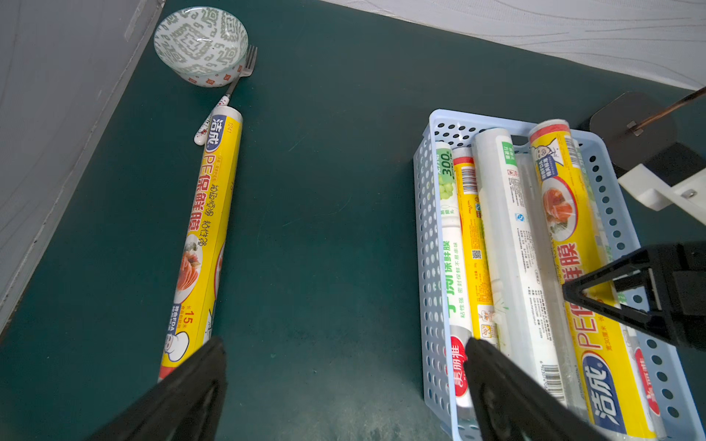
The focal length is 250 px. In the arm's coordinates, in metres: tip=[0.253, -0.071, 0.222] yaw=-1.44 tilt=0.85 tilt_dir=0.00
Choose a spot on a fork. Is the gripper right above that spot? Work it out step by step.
Fork: at (199, 138)
Spot straight below the gripper: (324, 327)
Error right in the image ~ -0.177 m
Error up in the image ~ 0.223 m
Image right, in the arm's axes = (cos(yaw), sin(yaw)) = (cos(-1.44), sin(-1.44)) = (0.130, -0.991)
Image up, in the arm's axes = (-sin(yaw), cos(yaw)) = (0.991, 0.130)
Move = error right * image right + error up * image up = -0.177 * (0.130, -0.991) + 0.223 * (0.991, 0.130) = (0.198, 0.204) m
New position = tip + move = (0.253, -0.071) + (0.198, 0.204) = (0.451, 0.133) m
Length of the move = sqrt(0.198**2 + 0.204**2) = 0.284 m
Lined up (within 0.02 m)? 0.284 >= 0.02, so no
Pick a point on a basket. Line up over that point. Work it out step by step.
Basket: at (452, 127)
Spot straight below the gripper: (324, 327)
Error right in the image ~ 0.161 m
Error up in the image ~ 0.233 m
Image right, in the arm's axes = (cos(yaw), sin(yaw)) = (cos(-1.44), sin(-1.44)) = (0.130, -0.991)
Image up, in the arm's axes = (-sin(yaw), cos(yaw)) = (0.991, 0.130)
Move = error right * image right + error up * image up = 0.161 * (0.130, -0.991) + 0.233 * (0.991, 0.130) = (0.252, -0.129) m
New position = tip + move = (0.253, -0.071) + (0.252, -0.129) = (0.505, -0.200) m
Length of the move = sqrt(0.252**2 + (-0.129)**2) = 0.283 m
Lined up to begin with (within 0.02 m)? 0.283 >= 0.02, so no
